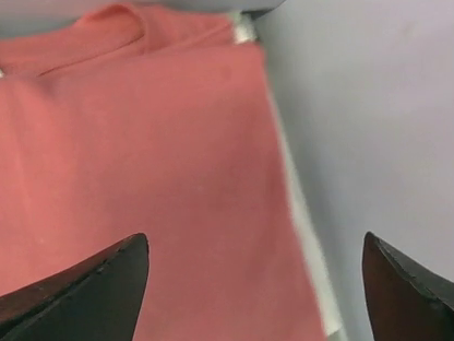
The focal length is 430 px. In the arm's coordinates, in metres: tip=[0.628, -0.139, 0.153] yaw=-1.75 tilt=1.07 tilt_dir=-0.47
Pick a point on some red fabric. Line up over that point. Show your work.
Red fabric: at (127, 122)
Where the gripper would land: (174, 245)
Gap right in the image: about -0.029 m
Gap up in the image: about 0.065 m
Image right, in the arm's axes = (cos(yaw), sin(yaw)) = (cos(-1.75), sin(-1.75)) = (-0.178, -0.984)
Image up, in the arm's axes = (-sin(yaw), cos(yaw)) = (0.984, -0.178)
Move = gap right * image right + gap up * image up = -0.029 * (-0.178, -0.984) + 0.065 * (0.984, -0.178) = (0.069, 0.017) m
New position = tip + move = (0.628, -0.139) + (0.069, 0.017) = (0.697, -0.122) m
Length of the move = sqrt(0.069^2 + 0.017^2) = 0.071 m
Lined up already (within 0.02 m)? 0.071 >= 0.02, so no
